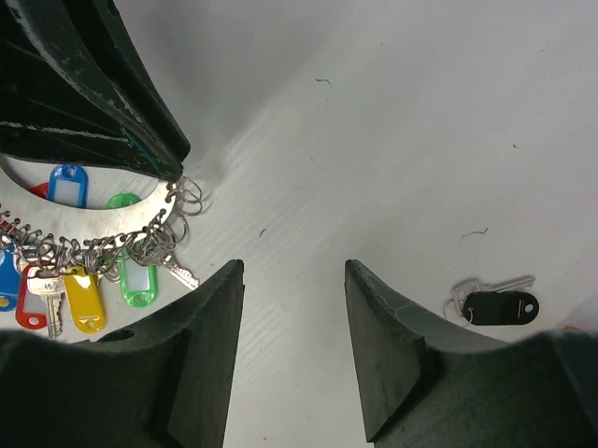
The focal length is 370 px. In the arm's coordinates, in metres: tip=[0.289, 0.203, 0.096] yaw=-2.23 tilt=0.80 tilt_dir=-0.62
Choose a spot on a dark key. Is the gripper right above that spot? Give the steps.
Dark key: at (511, 307)
Going straight down, the gripper lands at: (300, 239)
Error right in the picture ~ 0.136 m
Error up in the picture ~ -0.043 m
Picture right, in the arm's axes = (cos(yaw), sin(yaw)) = (cos(-2.23), sin(-2.23)) = (-0.612, -0.790)
Picture up, in the arm's axes = (-sin(yaw), cos(yaw)) = (0.790, -0.612)
Move = error right * picture right + error up * picture up = 0.136 * (-0.612, -0.790) + (-0.043) * (0.790, -0.612) = (-0.117, -0.081) m
Target = tip + move = (0.289, 0.203) + (-0.117, -0.081) = (0.172, 0.122) m
Length of the move = sqrt((-0.117)**2 + (-0.081)**2) = 0.142 m
Lined up (within 0.02 m)? 0.142 >= 0.02, so no
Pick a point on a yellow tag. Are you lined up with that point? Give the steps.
Yellow tag: at (84, 299)
Going straight down, the gripper lands at: (300, 239)
Error right in the picture ~ -0.144 m
Error up in the picture ~ -0.041 m
Picture right, in the arm's axes = (cos(yaw), sin(yaw)) = (cos(-2.23), sin(-2.23)) = (-0.612, -0.790)
Picture up, in the arm's axes = (-sin(yaw), cos(yaw)) = (0.790, -0.612)
Move = error right * picture right + error up * picture up = -0.144 * (-0.612, -0.790) + (-0.041) * (0.790, -0.612) = (0.056, 0.139) m
Target = tip + move = (0.289, 0.203) + (0.056, 0.139) = (0.345, 0.342) m
Length of the move = sqrt(0.056**2 + 0.139**2) = 0.150 m
Lined up (within 0.02 m)? 0.150 >= 0.02, so no
